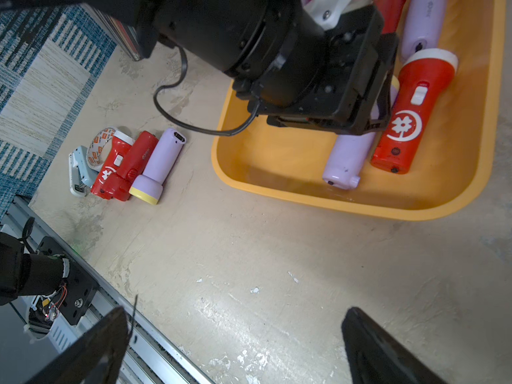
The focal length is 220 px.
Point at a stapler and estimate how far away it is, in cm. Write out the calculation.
Position in the image: (82, 174)
Endpoints: (83, 146), (83, 196)
Size in the image = 196 − 146 = 50 px
Physical size ≈ 10.2 cm
Distance = focal length × physical size / size in the image = 220 × 10.2 / 50 = 44.9 cm
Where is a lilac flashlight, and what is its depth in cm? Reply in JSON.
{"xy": [146, 189], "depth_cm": 35.2}
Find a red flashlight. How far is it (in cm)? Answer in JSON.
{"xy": [428, 71], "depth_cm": 23.3}
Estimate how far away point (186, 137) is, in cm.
40.4
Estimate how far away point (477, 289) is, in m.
0.20
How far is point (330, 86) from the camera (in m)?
0.16
